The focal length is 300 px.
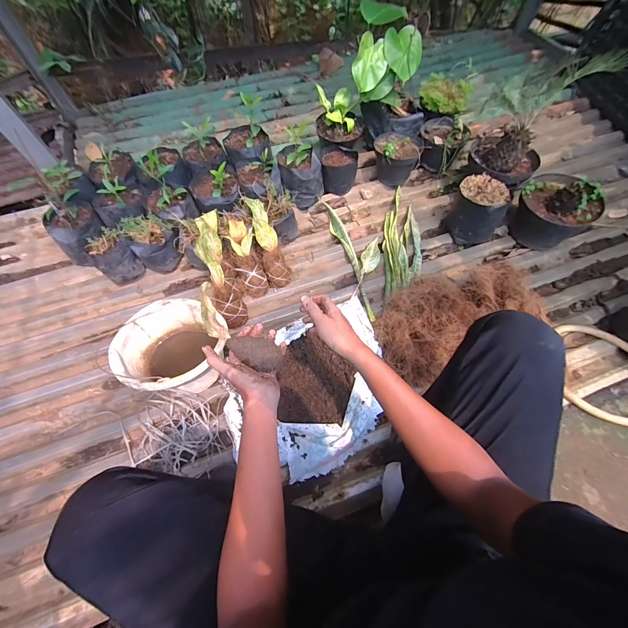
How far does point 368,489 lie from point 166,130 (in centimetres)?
153.5

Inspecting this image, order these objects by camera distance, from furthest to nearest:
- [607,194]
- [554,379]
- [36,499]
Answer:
1. [607,194]
2. [36,499]
3. [554,379]

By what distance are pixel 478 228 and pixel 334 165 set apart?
0.534m

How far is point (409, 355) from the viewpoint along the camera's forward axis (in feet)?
2.415

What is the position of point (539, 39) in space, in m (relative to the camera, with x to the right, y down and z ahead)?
(1.212, -1.478, 1.620)

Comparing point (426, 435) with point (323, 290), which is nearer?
point (426, 435)

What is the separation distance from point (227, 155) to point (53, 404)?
35.50 inches

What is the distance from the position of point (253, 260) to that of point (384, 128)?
737 millimetres

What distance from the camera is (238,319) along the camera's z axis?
0.857 m

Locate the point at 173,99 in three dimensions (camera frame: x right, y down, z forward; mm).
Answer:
(-655, -996, 1401)

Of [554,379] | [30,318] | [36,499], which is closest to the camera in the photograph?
[554,379]

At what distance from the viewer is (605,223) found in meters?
1.052

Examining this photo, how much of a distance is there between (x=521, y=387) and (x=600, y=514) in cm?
57.4

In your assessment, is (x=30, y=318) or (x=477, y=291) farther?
(x=30, y=318)

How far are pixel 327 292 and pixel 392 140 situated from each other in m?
0.633

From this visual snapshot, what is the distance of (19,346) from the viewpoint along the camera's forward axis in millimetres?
884

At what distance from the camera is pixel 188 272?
3.208 ft

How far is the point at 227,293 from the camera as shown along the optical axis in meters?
0.829

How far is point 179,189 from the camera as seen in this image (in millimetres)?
963

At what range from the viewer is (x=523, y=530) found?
11.23 inches

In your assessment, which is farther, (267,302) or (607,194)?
(607,194)

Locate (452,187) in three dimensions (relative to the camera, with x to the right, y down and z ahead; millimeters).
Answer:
(497, -454, 1084)

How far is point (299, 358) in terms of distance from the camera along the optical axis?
0.813 metres
